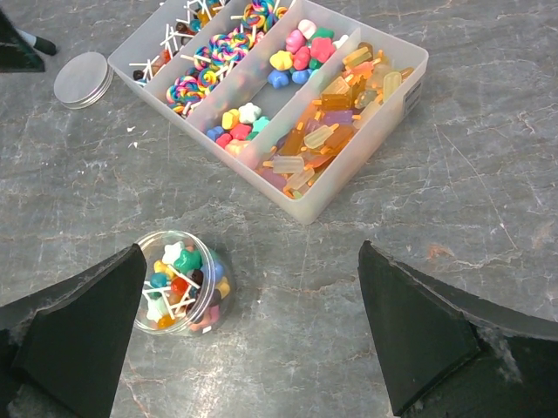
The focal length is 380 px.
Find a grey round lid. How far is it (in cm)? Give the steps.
Position in the image: (85, 74)
Edge pixels: (61, 102), (105, 58)
Size in pixels = sqrt((105 - 61)**2 + (102 - 58)**2) = 62 px
Actual size ~ 8.0 cm
Distance from the camera = focal length * actual size / size in pixels = 380 * 8.0 / 62 = 49.0 cm
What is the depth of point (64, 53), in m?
0.538
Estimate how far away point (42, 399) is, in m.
0.078
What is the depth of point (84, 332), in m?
0.096
